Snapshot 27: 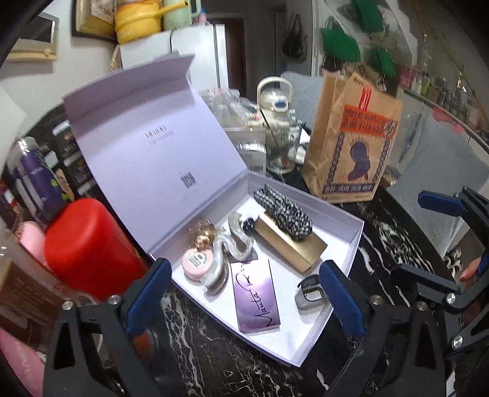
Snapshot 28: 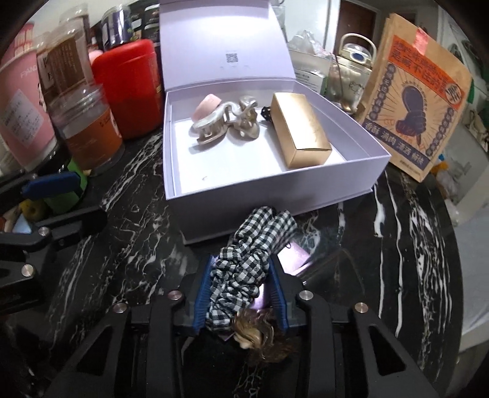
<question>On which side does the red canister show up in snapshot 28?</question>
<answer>Left.</answer>
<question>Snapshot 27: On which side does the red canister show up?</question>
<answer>Left.</answer>
